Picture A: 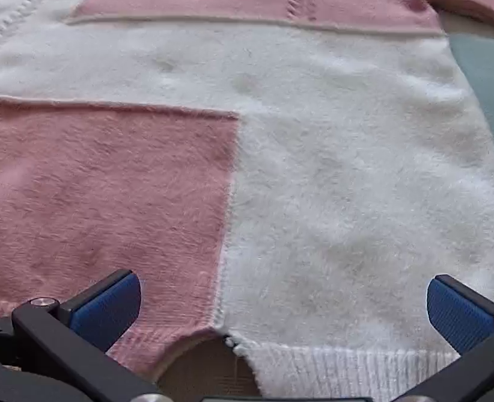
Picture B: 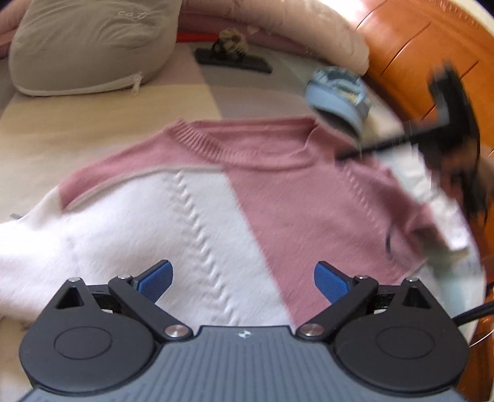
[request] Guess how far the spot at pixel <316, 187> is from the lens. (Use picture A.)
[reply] about 206 mm
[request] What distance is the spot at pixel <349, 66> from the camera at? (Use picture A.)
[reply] about 267 mm
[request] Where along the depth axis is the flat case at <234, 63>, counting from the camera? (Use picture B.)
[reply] about 387 mm
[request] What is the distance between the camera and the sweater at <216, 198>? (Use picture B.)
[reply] about 222 mm
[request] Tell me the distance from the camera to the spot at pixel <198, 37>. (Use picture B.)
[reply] about 423 mm
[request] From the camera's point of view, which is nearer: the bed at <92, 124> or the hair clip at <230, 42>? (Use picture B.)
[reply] the bed
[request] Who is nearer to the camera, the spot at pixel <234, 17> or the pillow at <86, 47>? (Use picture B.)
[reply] the pillow at <86, 47>
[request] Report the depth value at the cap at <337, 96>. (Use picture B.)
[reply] about 409 mm
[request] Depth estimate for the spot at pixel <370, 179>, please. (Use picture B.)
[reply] about 331 mm
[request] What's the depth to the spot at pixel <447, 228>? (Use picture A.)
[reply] about 191 mm
